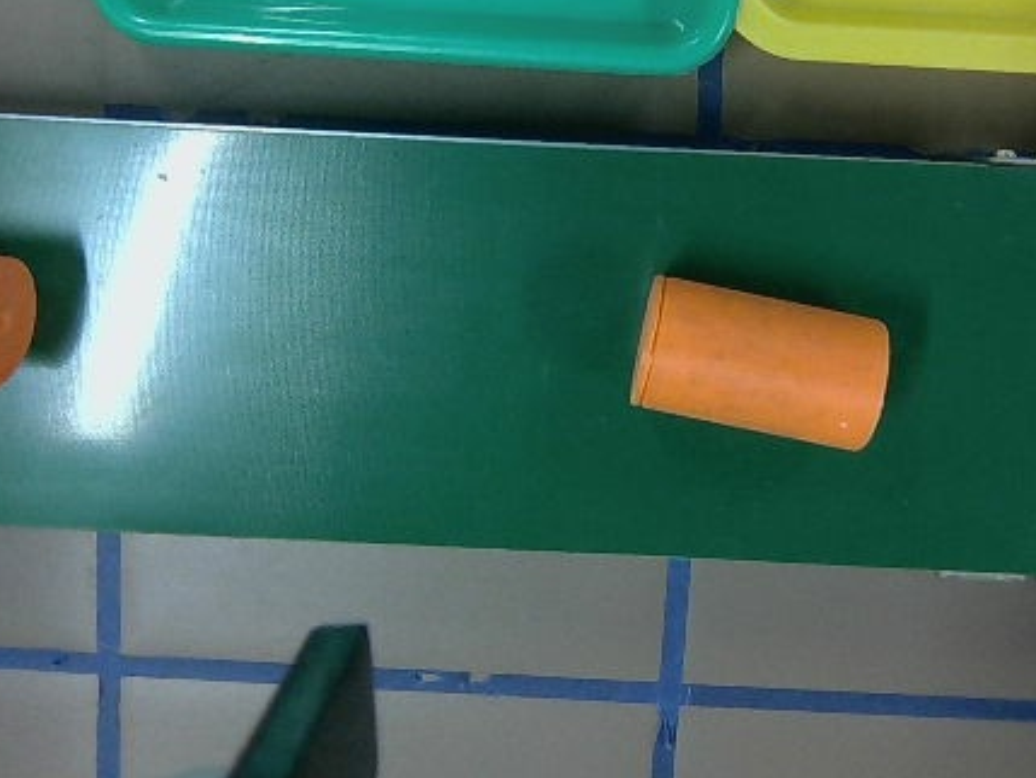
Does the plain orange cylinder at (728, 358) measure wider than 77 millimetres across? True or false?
false

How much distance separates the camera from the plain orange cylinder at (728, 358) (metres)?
Depth: 0.379 metres.

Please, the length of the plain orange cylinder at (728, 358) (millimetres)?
Maybe 85 millimetres.

